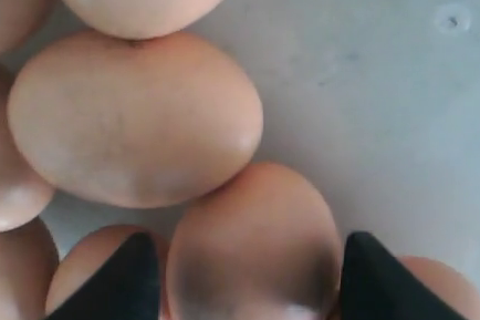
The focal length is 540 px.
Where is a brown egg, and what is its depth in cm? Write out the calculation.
Pixel: (142, 123)
Endpoints: (9, 117), (262, 123)
Apparent span = √((262 − 9)² + (123 − 117)²) = 253 px
True span ≈ 5.3 cm
Depth = focal length × true span / apparent span = 540 × 5.3 / 253 = 11.3 cm
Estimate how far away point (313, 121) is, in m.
0.147
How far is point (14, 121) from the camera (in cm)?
11.4
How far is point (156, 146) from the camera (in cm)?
10.8
